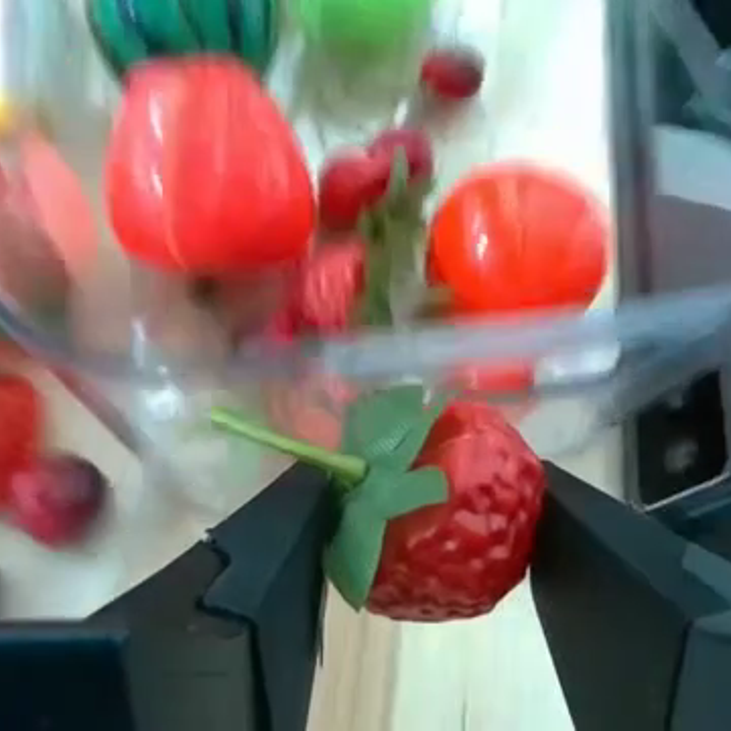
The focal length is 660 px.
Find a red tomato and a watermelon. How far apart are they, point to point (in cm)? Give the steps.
Red tomato: at (206, 169), depth ≈ 16.6 cm
Watermelon: at (143, 29), depth ≈ 19.5 cm
Gap in the image plane ≈ 5.7 cm
Depth gap = 19.5 - 16.6 = 2.9 cm
Straight-line distance = √(gap in the image plane² + depth gap²) = √(5.7² + 2.9²) = 6.4 cm
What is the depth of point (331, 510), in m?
0.098
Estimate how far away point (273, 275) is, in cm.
18.5
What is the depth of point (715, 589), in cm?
6.4
